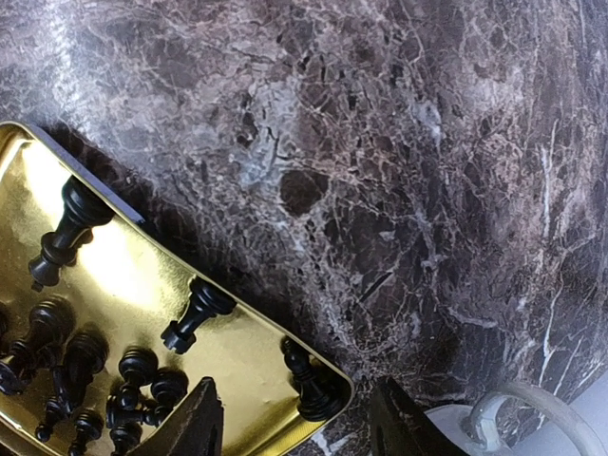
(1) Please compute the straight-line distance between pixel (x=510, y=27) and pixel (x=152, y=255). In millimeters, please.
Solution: 173 mm
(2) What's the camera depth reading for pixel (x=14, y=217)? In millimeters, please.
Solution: 91 mm
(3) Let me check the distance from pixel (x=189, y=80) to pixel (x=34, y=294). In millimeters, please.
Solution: 102 mm
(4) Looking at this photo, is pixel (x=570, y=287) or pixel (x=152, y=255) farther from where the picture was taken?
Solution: pixel (x=570, y=287)
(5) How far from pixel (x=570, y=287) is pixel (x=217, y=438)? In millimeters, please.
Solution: 215 mm
